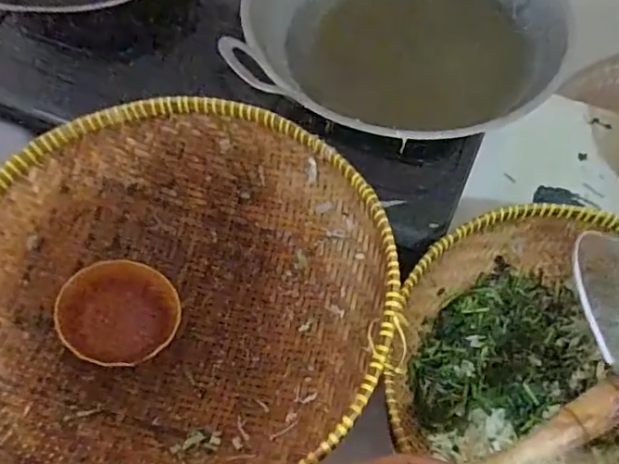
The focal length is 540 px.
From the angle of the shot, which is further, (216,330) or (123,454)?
(216,330)

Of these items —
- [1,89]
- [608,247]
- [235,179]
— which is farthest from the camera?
[1,89]

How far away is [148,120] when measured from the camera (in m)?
0.676

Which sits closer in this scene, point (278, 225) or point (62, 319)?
point (62, 319)

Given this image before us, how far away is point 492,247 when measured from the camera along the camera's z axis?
62.1cm

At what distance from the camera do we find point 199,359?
63.5 cm

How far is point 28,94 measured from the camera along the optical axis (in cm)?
90.7

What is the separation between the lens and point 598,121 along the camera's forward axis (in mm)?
899

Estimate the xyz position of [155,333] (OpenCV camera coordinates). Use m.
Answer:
(-0.173, 0.118, 0.625)

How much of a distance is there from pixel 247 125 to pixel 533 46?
34.8 cm

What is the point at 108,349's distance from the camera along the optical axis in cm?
62.1

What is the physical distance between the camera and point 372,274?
59.3 cm

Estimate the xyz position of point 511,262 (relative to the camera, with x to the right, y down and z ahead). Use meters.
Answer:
(0.243, 0.037, 0.630)

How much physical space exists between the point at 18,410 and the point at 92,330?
0.109 meters

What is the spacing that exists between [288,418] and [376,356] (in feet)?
0.410

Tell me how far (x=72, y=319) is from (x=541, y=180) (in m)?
0.693

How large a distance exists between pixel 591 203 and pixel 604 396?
48.8 cm

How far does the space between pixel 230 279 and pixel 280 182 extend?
133mm

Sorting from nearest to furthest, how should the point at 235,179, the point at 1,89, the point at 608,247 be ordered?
the point at 608,247
the point at 235,179
the point at 1,89

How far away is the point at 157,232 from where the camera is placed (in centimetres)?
69.5

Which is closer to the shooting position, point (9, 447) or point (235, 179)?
point (9, 447)

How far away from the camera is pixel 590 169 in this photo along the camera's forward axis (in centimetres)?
85.5

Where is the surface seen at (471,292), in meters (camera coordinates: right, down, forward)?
(0.187, 0.070, 0.609)
